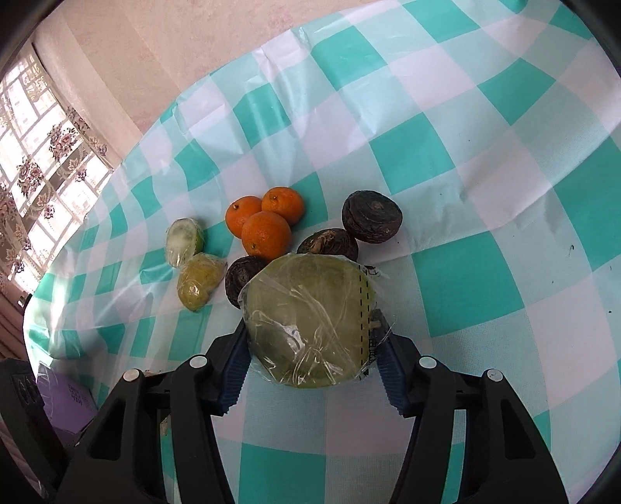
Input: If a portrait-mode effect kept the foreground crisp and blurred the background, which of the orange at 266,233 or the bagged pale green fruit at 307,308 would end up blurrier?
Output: The orange
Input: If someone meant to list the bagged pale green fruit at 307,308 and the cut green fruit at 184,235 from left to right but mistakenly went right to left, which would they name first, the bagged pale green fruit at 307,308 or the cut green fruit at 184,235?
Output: The bagged pale green fruit
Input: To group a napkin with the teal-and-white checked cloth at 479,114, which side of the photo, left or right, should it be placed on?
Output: Right
